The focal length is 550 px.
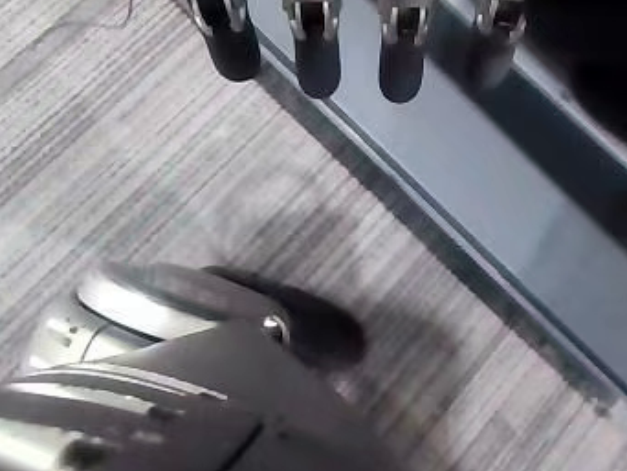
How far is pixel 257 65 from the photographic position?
15.4cm

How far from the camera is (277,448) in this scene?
0.151 m

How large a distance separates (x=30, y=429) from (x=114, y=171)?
0.459 m

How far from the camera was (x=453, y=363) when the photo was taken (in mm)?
570

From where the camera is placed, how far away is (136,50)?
1.883 ft

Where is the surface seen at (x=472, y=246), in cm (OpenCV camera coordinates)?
(13.2, 0.9, 44.7)

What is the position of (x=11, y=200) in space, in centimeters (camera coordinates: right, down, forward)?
(-28.0, -3.4, 56.0)

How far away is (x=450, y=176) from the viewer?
1.469 ft

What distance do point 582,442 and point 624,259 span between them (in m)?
0.236

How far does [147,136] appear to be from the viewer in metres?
0.571

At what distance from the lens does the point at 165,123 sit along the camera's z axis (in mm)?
572

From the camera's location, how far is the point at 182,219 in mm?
568

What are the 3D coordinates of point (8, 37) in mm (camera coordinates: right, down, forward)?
(-289, -190, 567)

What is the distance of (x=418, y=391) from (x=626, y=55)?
535mm

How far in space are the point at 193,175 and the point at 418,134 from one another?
23.9cm

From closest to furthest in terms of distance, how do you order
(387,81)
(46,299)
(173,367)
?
(387,81) → (173,367) → (46,299)

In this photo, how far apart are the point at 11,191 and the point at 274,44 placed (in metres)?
0.295

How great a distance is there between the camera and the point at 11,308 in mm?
555

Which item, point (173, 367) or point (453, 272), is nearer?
point (173, 367)

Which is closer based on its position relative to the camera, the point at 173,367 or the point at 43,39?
the point at 173,367

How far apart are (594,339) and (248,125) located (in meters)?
0.385

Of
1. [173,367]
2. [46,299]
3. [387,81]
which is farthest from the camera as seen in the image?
[46,299]
